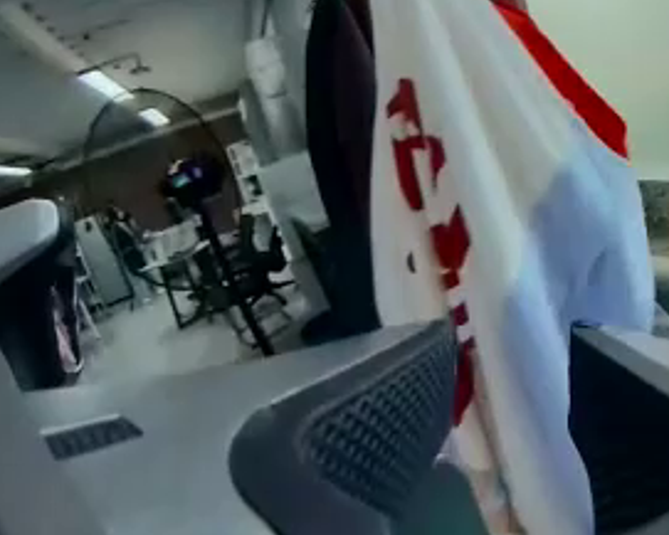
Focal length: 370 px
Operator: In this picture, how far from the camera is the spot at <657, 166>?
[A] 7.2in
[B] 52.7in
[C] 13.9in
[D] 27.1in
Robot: D
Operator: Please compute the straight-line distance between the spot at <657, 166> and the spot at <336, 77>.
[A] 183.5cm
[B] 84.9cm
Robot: B
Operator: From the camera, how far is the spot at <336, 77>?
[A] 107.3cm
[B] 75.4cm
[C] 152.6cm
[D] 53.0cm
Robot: B
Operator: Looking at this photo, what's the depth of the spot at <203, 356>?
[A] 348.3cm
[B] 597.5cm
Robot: A
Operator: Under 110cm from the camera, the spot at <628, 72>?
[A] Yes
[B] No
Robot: A
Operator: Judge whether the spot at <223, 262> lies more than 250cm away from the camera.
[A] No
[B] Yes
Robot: A
